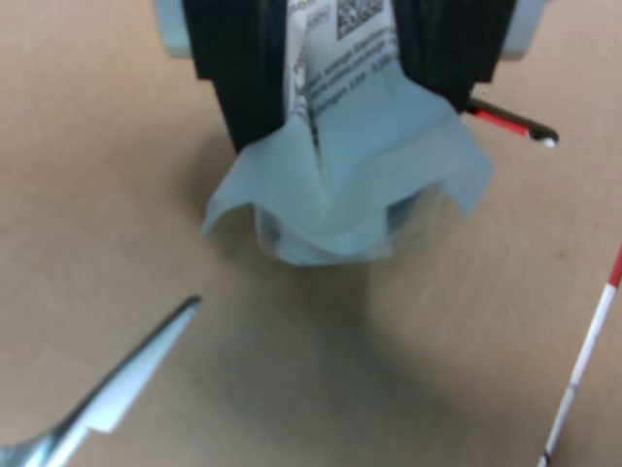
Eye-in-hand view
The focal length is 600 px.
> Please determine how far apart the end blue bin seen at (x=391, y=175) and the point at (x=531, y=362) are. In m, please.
No end blue bin in view
> Distance of the point at (x=371, y=408) from the lens? In m, please.
About 0.116 meters
> Point to a brown tabletop.
(x=118, y=215)
> How far is the point at (x=599, y=86) from me, looking through this camera? In m, please.
About 0.153 meters
